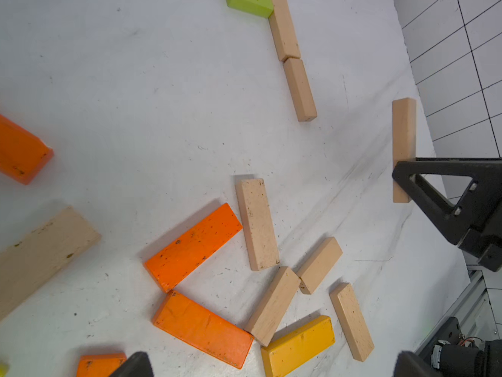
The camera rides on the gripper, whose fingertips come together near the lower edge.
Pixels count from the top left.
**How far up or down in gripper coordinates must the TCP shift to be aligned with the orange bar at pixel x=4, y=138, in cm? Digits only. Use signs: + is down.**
-5.7

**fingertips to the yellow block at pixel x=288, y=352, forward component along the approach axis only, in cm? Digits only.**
11.3

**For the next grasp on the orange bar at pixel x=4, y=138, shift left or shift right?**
left

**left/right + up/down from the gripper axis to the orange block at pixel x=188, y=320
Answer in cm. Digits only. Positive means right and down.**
(-6.4, 7.9)

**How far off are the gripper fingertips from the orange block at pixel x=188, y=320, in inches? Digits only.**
5.4

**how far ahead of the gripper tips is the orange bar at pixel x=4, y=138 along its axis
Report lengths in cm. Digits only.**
10.8

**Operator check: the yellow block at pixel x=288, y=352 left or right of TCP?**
right

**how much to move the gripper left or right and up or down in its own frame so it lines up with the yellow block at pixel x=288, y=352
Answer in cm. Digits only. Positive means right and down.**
(2.5, 14.5)

